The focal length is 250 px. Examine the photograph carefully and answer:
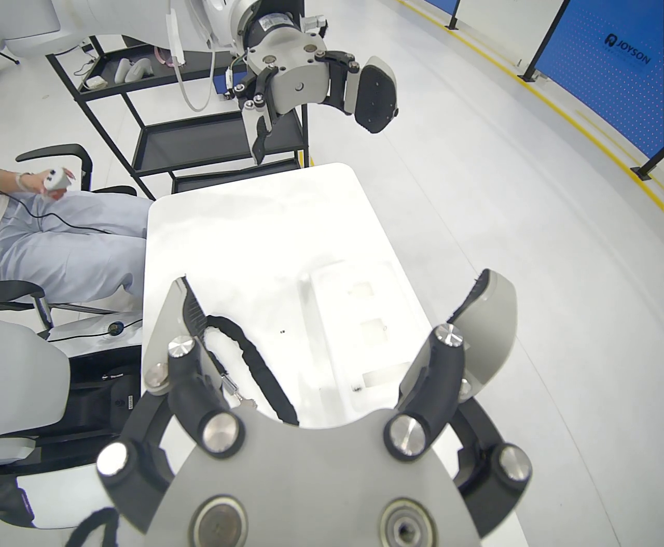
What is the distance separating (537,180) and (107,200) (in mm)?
2358

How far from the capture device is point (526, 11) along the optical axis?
197.7 cm

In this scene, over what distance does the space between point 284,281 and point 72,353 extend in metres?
0.73

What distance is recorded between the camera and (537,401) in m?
0.97

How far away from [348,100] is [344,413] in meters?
0.49

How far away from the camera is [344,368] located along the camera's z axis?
1.505 ft

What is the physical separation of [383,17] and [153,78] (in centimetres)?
366.2

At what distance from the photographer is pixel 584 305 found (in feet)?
3.89

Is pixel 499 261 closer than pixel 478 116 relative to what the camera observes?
Yes

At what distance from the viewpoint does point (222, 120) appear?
117.4cm

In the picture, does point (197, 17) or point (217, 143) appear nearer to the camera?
point (197, 17)

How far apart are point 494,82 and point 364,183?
2.05 m

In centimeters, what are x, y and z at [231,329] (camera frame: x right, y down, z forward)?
(-19.0, 13.7, 50.9)

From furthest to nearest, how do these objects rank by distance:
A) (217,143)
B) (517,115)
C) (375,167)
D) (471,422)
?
(517,115) > (375,167) > (217,143) > (471,422)

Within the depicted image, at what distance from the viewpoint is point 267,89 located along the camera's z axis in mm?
211

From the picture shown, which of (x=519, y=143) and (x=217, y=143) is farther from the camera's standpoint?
(x=519, y=143)

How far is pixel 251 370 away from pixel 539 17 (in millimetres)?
3505

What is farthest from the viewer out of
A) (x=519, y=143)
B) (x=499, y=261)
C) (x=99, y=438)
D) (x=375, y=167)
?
(x=519, y=143)

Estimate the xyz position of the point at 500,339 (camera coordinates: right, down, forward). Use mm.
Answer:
(59, 26, 80)

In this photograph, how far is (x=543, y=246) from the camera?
4.463 feet

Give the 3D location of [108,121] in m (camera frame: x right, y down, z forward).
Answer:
(-1.707, -1.121, 1.866)

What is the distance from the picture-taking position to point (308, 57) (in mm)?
215

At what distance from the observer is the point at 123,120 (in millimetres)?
1869
